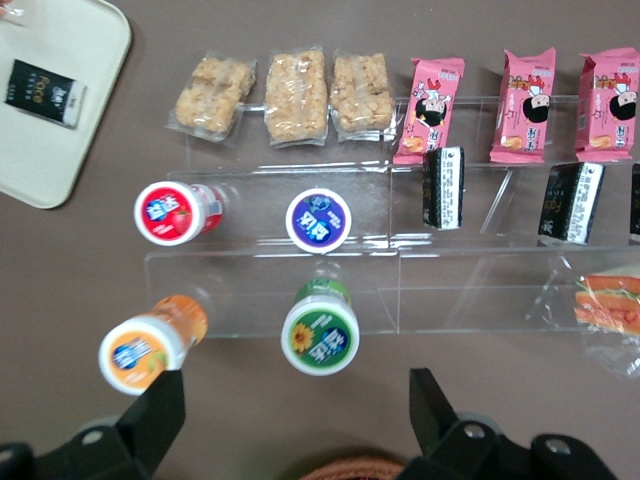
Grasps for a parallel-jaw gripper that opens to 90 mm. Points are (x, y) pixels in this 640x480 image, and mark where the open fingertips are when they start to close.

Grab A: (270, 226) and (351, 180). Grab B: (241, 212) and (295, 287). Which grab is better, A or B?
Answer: A

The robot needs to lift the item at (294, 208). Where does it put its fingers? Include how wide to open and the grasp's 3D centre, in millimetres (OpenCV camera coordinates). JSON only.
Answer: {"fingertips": [[280, 204], [357, 235]], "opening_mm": 75, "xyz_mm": [-5, -19, 352]}

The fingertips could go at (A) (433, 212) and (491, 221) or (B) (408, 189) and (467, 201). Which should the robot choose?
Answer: B

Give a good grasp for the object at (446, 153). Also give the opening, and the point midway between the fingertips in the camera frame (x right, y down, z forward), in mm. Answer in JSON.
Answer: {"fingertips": [[413, 189], [464, 189]], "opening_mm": 50, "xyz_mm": [111, -49, 374]}

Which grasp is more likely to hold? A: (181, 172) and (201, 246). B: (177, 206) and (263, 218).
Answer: A

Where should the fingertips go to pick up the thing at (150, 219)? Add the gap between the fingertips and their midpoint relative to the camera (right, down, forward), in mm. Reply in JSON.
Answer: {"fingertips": [[174, 171], [185, 253]], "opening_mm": 76, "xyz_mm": [-132, -25, 351]}

